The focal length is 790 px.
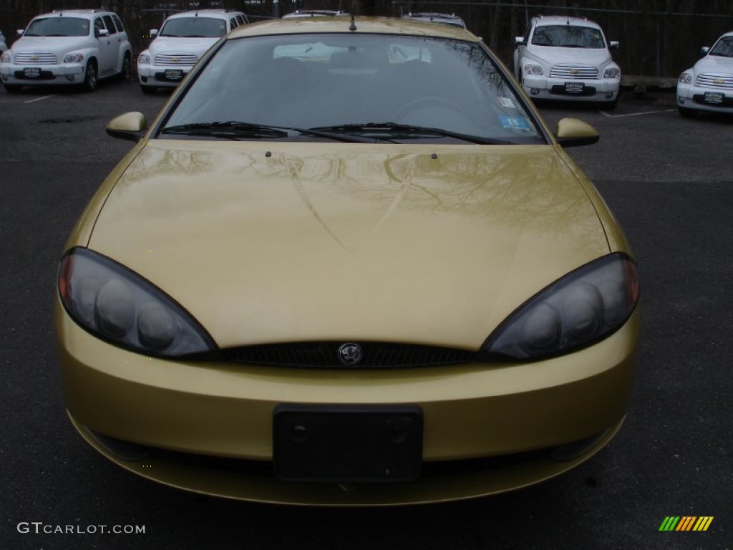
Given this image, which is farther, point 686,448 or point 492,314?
point 686,448

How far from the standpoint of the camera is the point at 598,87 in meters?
13.5

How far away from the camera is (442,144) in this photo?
3.04 m

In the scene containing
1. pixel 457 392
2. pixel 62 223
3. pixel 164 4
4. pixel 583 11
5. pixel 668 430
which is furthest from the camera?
pixel 164 4

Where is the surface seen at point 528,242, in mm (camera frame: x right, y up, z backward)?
(477, 96, -2314)

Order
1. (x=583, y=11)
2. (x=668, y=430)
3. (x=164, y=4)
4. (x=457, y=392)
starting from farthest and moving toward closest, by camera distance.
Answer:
(x=164, y=4) → (x=583, y=11) → (x=668, y=430) → (x=457, y=392)

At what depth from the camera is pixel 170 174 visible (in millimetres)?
2768

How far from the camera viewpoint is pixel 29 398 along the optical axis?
3113 millimetres

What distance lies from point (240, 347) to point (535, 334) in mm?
770

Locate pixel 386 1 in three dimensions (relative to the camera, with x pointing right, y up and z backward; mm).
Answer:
(618, 8574, -24688)

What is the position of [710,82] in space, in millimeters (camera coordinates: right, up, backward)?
(5471, 3057, -12508)

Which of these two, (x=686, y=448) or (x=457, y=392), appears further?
(x=686, y=448)

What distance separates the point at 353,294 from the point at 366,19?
2435mm

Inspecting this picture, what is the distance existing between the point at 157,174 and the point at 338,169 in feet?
2.10

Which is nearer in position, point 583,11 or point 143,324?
point 143,324

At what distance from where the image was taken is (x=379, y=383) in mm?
1982

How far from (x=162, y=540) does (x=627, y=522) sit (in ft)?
4.62

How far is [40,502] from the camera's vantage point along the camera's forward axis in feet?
8.05

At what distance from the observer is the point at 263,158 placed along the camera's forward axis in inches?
112

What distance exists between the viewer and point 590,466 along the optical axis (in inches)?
107

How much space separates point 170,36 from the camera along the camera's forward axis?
1533 centimetres

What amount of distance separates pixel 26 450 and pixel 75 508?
45cm

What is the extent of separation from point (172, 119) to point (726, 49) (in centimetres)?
1274
